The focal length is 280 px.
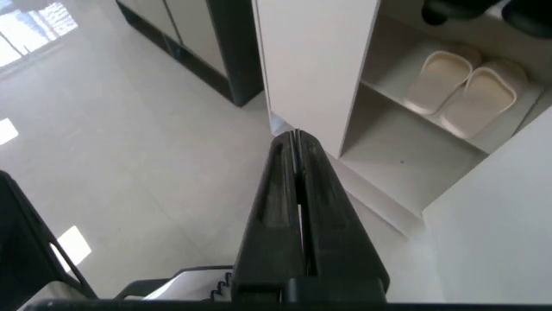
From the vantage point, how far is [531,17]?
1.138ft

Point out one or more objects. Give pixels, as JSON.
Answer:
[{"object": "floor", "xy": [128, 129]}]

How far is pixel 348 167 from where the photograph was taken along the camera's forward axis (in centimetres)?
88.5
